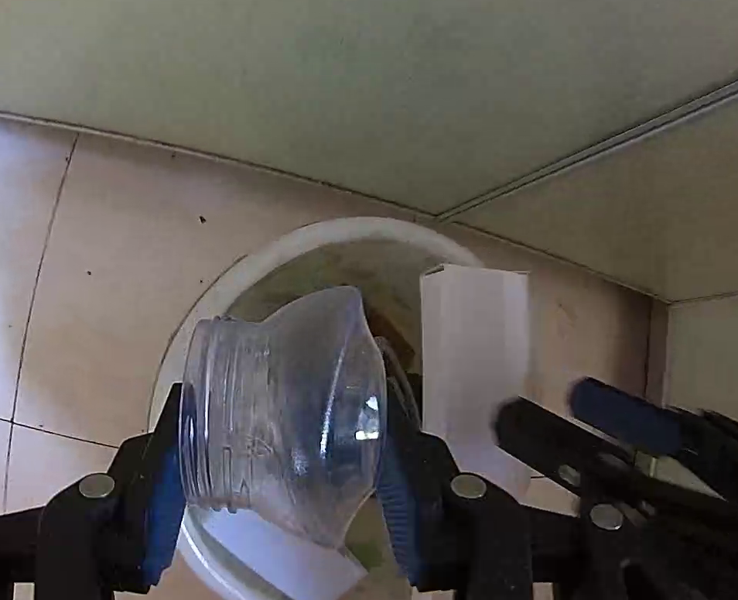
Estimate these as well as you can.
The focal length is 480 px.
1. Which is further into the scene, the point at (604, 215) or the point at (339, 125)? Reply in plain English.
Of the point at (604, 215) and the point at (339, 125), the camera is farther from the point at (604, 215).
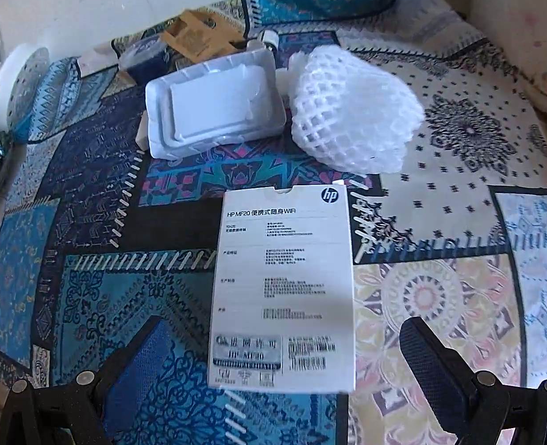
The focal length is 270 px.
2. Which is further into the scene, the point at (193, 35) or the point at (491, 314)? Reply in plain English.
Of the point at (193, 35) and the point at (491, 314), the camera is farther from the point at (193, 35).
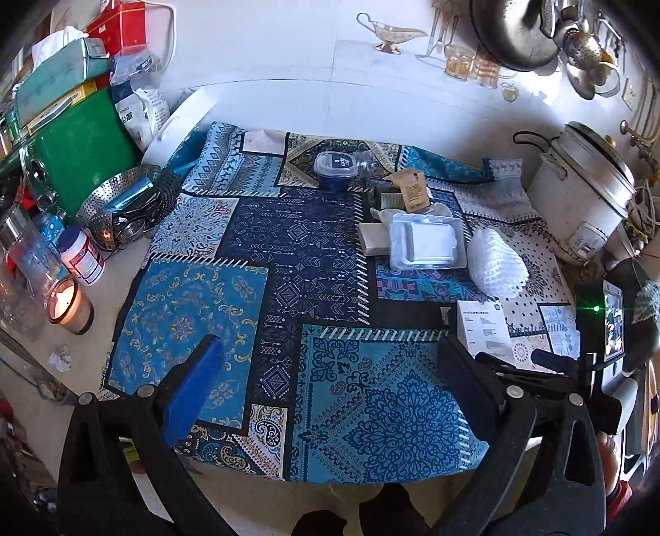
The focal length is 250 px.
3. Which is further into the scene, the point at (194, 223) or the point at (285, 403)? Reply in plain English.
Of the point at (194, 223) and the point at (285, 403), the camera is farther from the point at (194, 223).
